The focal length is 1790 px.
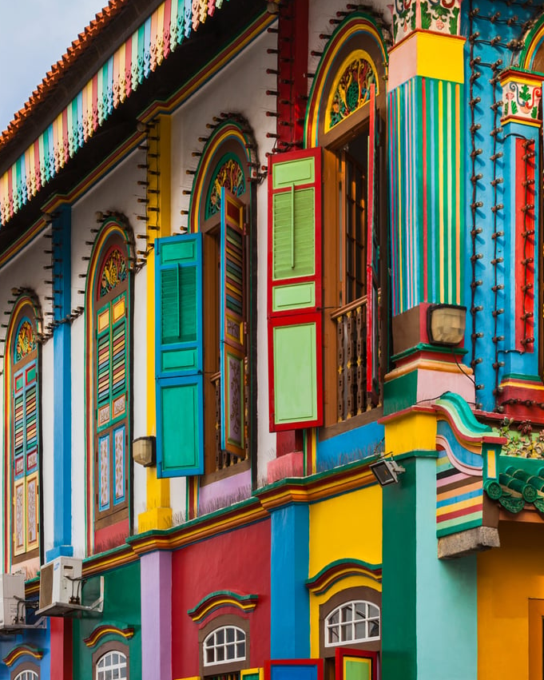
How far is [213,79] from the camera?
1379 cm

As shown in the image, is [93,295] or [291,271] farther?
[93,295]

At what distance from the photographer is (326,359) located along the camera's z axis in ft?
37.8

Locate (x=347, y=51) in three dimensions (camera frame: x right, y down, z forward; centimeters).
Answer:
(49, -188, 1169)

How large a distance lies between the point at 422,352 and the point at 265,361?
2487 mm

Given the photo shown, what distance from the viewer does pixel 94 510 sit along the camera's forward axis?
51.3ft

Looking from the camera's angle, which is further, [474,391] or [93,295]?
[93,295]

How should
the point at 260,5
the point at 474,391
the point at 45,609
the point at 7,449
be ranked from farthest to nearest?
the point at 7,449
the point at 45,609
the point at 260,5
the point at 474,391

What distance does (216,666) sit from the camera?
1275 cm

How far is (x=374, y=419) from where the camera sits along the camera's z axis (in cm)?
1082

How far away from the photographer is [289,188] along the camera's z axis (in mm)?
11823

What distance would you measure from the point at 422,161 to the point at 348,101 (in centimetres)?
138

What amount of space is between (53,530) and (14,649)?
1618 mm

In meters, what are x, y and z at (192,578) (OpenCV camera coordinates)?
(-0.59, 1.77, 13.32)

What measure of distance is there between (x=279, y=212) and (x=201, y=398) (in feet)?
6.89

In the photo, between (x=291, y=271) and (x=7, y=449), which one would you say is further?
(x=7, y=449)

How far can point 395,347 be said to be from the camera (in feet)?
34.2

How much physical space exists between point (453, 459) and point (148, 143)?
5645 mm

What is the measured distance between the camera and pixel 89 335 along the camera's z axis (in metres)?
16.0

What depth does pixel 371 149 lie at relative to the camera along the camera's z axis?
1069 cm

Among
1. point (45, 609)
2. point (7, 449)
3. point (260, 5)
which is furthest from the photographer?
point (7, 449)

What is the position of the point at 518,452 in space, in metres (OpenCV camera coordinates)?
(1.41, 0.64, 10.28)

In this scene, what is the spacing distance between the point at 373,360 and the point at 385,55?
1984 millimetres
